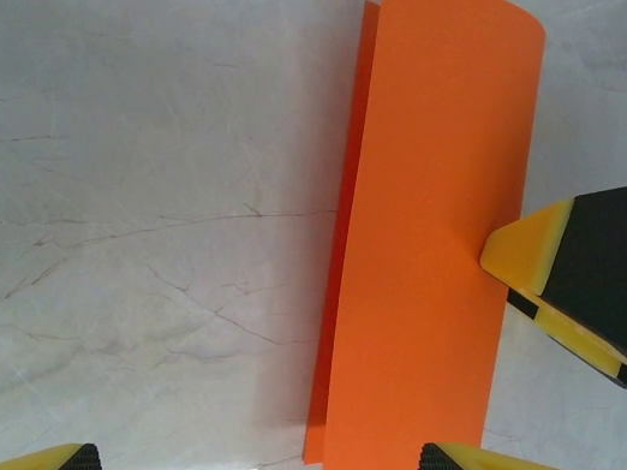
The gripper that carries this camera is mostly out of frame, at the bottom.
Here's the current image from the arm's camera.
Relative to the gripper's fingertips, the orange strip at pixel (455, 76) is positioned 7.4 centimeters right, 6.7 centimeters up and 12.3 centimeters forward.
